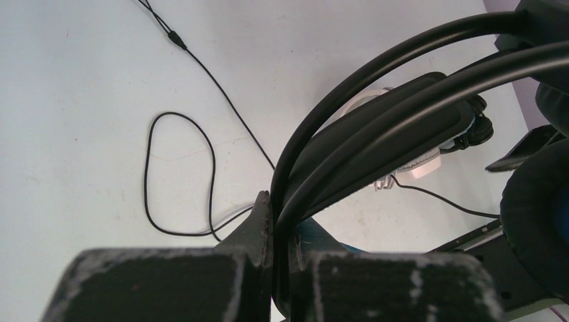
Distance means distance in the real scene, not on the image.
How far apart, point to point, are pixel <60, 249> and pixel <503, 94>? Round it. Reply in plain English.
Roughly 97 centimetres.
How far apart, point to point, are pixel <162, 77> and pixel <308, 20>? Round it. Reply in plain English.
Roughly 31 centimetres.
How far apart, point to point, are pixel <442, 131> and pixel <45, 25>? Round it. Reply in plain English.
Roughly 57 centimetres.
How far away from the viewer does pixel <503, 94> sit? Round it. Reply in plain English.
Roughly 72 centimetres.
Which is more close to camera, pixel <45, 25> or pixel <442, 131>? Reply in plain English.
Pixel <442, 131> is in front.
